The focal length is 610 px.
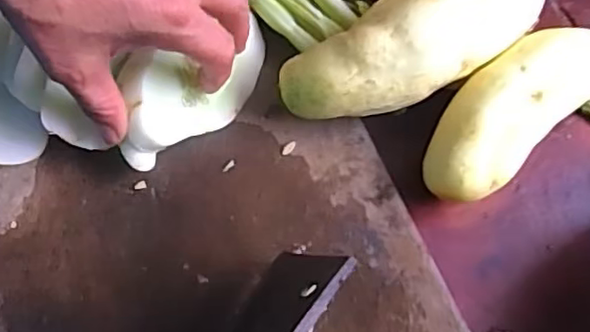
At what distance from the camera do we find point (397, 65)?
1.128ft

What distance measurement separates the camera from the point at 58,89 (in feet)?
1.035

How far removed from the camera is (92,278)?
32.4 cm

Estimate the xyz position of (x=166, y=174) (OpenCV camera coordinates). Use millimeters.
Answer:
(-75, 5, 350)

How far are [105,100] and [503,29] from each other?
226 millimetres

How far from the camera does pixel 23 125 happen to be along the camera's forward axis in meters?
0.335

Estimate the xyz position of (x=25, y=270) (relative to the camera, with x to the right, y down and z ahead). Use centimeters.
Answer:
(-14.9, 5.8, 31.8)

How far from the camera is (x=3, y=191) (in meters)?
0.335

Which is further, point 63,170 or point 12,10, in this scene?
point 63,170

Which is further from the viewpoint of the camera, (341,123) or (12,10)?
(341,123)

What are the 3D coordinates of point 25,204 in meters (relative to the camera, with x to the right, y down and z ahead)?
(-0.156, 0.022, 0.334)

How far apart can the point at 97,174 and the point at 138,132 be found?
48mm

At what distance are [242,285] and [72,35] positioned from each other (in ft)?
0.522

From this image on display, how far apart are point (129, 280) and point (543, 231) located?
24.5 centimetres

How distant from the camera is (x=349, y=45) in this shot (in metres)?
0.340

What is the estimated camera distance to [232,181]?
0.357 m

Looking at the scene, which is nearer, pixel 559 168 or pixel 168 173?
pixel 168 173

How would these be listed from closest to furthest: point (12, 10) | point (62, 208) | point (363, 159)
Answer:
point (12, 10), point (62, 208), point (363, 159)

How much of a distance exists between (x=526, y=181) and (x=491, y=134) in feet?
0.195

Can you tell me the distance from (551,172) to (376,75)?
13.7 cm

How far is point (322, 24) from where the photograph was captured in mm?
385

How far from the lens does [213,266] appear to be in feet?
1.099

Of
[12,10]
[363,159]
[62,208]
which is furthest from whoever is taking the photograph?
[363,159]
